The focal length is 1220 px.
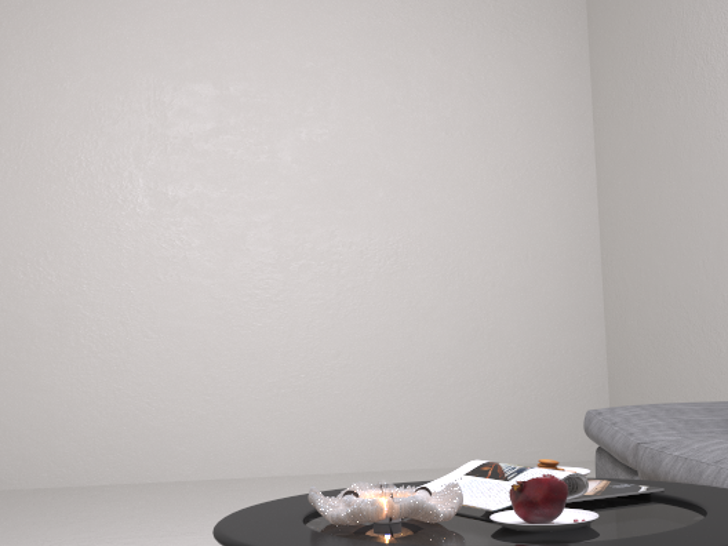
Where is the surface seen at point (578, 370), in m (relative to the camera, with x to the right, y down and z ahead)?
(1.21, 0.55, 6.97)

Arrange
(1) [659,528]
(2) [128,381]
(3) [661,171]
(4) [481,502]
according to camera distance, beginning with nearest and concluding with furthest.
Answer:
(1) [659,528] < (4) [481,502] < (3) [661,171] < (2) [128,381]

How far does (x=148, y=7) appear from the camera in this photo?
22.2 ft

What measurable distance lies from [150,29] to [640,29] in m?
2.67

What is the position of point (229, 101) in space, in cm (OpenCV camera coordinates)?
(-75, -96, 680)

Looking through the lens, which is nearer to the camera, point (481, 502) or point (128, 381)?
point (481, 502)

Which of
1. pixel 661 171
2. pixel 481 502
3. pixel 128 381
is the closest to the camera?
pixel 481 502

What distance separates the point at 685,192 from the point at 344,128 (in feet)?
6.63

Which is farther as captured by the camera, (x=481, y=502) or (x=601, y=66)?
(x=601, y=66)

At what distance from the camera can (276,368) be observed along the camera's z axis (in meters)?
6.76

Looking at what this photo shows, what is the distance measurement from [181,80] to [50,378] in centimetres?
178

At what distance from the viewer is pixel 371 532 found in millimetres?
1917

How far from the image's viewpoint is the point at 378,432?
268 inches

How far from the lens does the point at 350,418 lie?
679cm

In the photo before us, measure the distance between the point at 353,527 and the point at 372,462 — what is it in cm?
486

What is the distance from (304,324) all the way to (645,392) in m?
1.87

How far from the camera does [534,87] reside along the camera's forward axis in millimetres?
7031

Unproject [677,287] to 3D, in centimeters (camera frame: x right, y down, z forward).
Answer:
(151, 7, 591)

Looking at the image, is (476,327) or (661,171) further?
(476,327)

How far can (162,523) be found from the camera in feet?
16.9

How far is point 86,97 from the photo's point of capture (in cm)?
670

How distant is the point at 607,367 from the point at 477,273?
0.91 m

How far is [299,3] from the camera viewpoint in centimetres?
688
